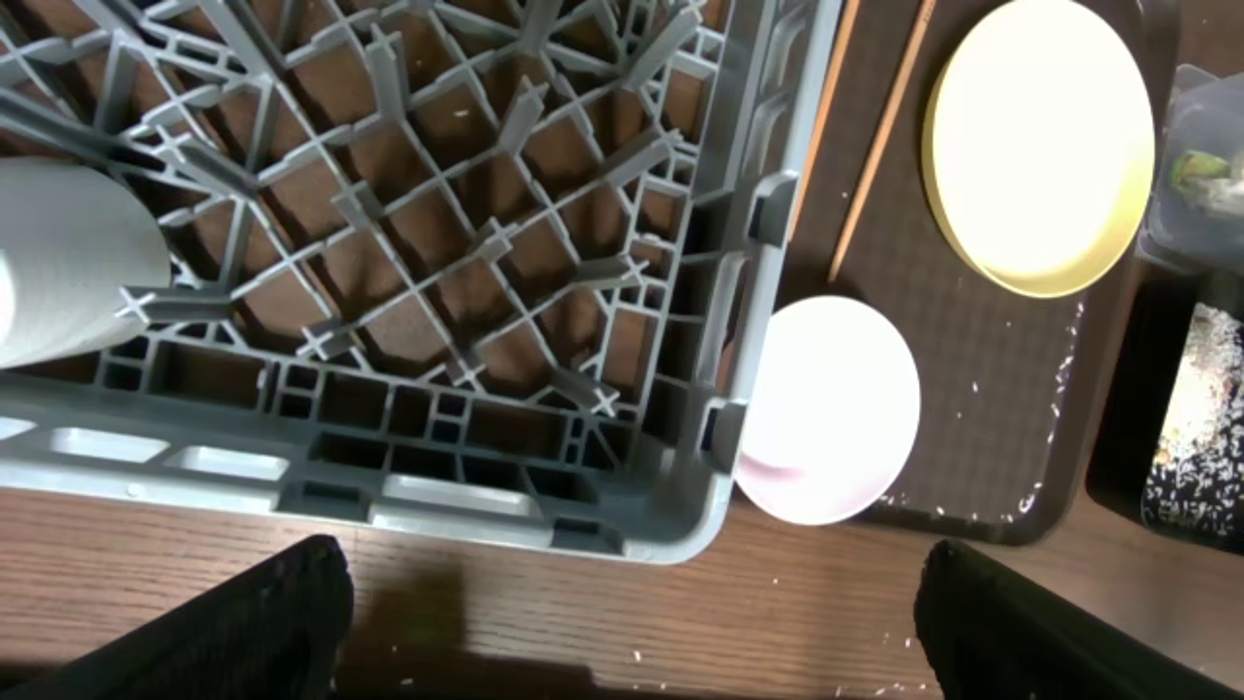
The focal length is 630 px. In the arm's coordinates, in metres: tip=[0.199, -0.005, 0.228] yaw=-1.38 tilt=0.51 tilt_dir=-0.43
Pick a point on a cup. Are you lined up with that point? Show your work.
Cup: at (69, 263)
Where the gripper would land: (480, 396)
Gap right in the image ≈ -0.139 m
Gap up in the image ≈ 0.055 m
Image right, in the arm's axes = (cos(yaw), sin(yaw)) = (cos(-1.38), sin(-1.38)) = (0.190, -0.982)
Image up, in the arm's axes = (-sin(yaw), cos(yaw)) = (0.982, 0.190)
Move = gap right × image right + gap up × image up = -0.139 × (0.190, -0.982) + 0.055 × (0.982, 0.190) = (0.028, 0.147) m
New position = tip + move = (0.199, -0.005) + (0.028, 0.147) = (0.227, 0.142) m
Length of the move = √(0.028² + 0.147²) = 0.150 m
Lined up (within 0.02 m)? 0.150 ≥ 0.02, so no
